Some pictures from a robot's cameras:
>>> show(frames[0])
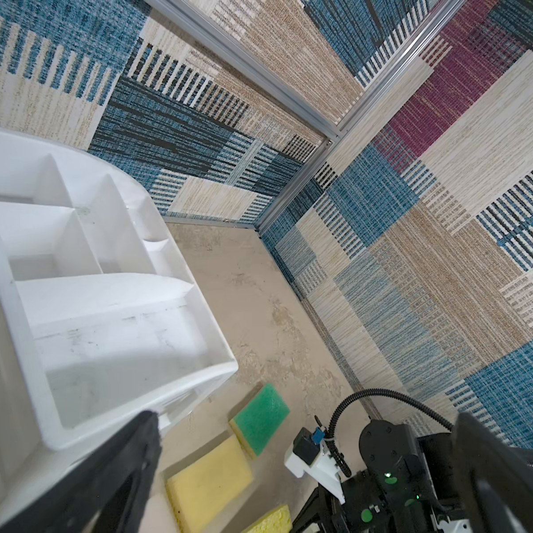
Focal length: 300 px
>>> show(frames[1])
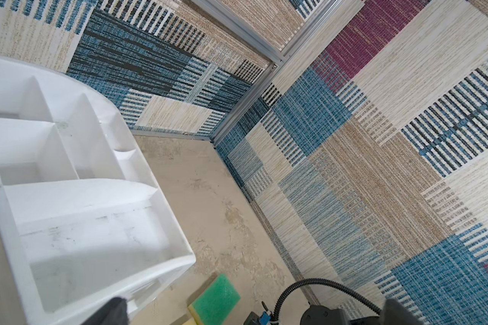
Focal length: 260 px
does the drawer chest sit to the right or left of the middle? Left
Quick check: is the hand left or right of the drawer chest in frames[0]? Right
